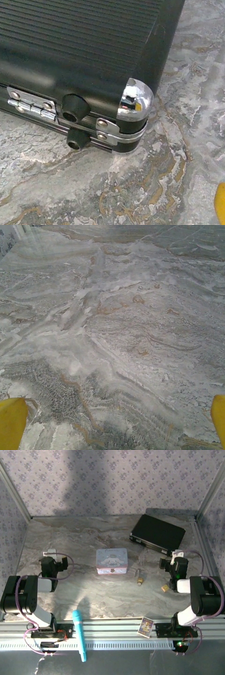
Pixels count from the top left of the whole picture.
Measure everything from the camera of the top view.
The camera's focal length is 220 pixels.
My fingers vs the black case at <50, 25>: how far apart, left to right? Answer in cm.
Left 3.3 cm
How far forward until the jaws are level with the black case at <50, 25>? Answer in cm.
7.6 cm
